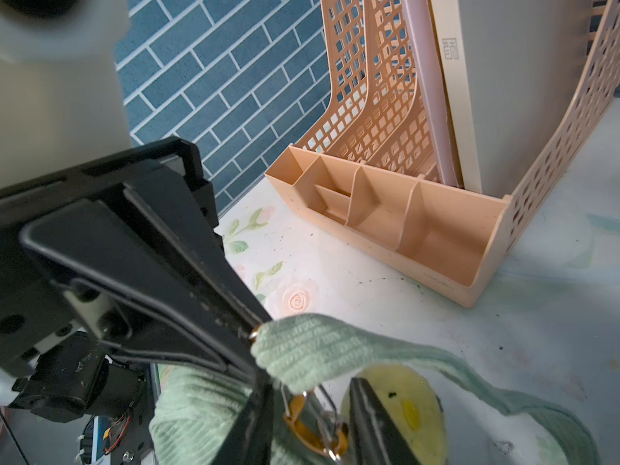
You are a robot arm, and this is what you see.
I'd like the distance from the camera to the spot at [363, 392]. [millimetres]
86 mm
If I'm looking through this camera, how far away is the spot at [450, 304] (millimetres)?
286 mm
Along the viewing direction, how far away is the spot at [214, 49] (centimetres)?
52.5 cm
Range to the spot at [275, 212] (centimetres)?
52.2 cm
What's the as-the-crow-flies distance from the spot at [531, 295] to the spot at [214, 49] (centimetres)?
62.7 cm
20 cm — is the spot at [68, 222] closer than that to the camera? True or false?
True
